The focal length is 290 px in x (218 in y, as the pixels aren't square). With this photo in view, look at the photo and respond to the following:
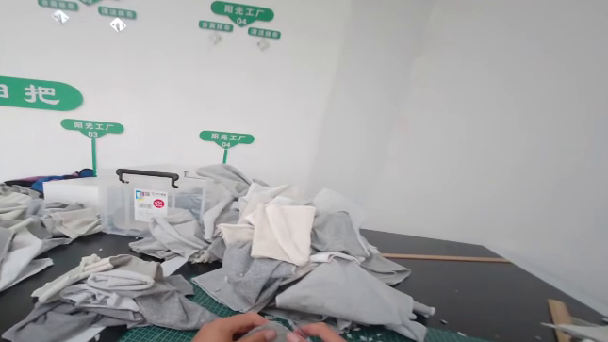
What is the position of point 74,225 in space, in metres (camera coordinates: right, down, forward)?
(-0.717, 0.214, 0.747)

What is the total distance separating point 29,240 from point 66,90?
4.421ft

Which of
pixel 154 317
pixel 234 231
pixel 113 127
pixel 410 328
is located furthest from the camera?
pixel 113 127

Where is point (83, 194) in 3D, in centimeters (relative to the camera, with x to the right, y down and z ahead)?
(-83.2, 10.3, 93.8)

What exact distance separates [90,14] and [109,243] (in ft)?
4.841

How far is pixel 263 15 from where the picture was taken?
1671 mm

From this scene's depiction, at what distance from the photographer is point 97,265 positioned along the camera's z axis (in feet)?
1.411

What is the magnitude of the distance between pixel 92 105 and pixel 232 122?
2.632 feet

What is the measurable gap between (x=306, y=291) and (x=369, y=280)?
5.84 inches

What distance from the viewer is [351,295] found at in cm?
50.7

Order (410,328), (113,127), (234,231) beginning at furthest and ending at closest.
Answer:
(113,127) > (234,231) > (410,328)

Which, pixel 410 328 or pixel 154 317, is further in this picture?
pixel 410 328

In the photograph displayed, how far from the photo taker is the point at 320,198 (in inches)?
29.19

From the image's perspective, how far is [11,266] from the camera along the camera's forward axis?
0.447m

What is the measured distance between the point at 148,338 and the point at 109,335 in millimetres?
63

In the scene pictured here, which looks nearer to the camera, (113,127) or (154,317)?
(154,317)

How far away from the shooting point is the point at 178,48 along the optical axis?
1550mm

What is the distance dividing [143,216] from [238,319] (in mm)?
595

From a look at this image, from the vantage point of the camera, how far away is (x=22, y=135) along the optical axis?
1410 millimetres

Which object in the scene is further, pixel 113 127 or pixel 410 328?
pixel 113 127

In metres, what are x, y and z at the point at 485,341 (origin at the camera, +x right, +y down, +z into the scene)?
(0.327, 0.418, 0.566)

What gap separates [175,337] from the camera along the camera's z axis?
367 millimetres

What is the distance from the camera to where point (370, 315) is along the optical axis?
19.14 inches
